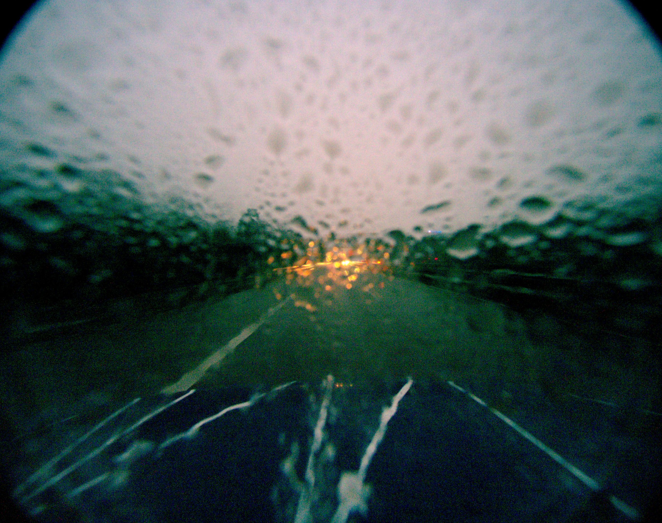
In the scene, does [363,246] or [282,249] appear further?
[363,246]

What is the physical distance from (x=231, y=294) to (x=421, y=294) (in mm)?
10690

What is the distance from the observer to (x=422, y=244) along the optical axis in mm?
55509

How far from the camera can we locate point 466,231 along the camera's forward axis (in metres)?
54.0

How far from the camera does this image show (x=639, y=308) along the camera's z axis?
15.6 feet

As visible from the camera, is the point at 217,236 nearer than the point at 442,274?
No

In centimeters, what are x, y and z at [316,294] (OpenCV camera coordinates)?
(-80, 157, 1184)

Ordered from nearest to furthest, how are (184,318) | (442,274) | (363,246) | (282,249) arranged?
(184,318) → (442,274) → (282,249) → (363,246)

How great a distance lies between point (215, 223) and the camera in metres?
35.7

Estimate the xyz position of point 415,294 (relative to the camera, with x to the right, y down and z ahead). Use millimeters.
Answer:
(3792, 1390, 10647)

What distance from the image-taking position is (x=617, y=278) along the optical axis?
17.3 ft

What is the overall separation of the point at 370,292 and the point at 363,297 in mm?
1243

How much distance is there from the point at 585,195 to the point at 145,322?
78873mm

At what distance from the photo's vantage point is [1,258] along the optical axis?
94.2 feet

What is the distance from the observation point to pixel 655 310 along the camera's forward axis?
449 centimetres

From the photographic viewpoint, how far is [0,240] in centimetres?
2599

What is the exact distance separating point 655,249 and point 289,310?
41.7 metres

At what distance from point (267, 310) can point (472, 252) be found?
64.3 m

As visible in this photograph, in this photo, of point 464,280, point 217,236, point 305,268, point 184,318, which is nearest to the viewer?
point 184,318

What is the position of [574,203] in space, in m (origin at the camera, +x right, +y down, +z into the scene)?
(56.09, -14.09, 53.93)

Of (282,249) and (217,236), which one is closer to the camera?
(217,236)

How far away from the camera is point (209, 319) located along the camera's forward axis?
7553 millimetres

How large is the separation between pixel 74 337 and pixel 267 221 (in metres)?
72.5
